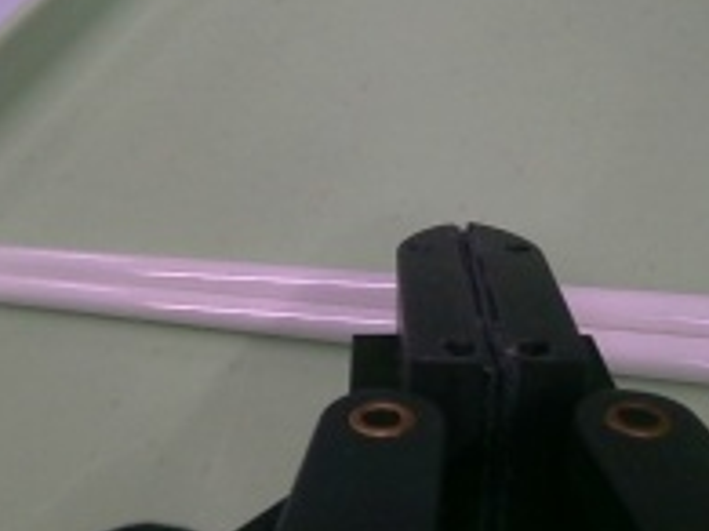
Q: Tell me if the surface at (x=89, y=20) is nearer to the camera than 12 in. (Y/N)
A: Y
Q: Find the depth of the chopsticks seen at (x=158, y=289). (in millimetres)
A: 121
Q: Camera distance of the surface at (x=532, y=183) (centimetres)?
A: 12.8
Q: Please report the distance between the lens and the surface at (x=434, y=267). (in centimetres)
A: 8.4
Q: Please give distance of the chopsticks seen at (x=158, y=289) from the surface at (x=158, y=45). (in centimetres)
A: 5.0
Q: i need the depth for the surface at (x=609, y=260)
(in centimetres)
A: 12.1
